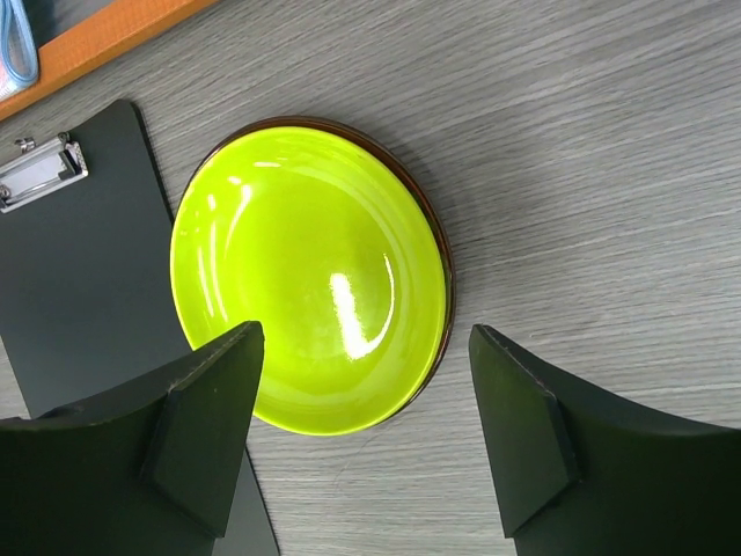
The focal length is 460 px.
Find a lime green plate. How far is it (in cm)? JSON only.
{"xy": [307, 236], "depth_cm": 22.2}
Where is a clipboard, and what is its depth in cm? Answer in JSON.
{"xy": [88, 317], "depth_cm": 31.4}
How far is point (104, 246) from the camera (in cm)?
29.3
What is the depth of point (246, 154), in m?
0.209
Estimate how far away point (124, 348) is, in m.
0.306
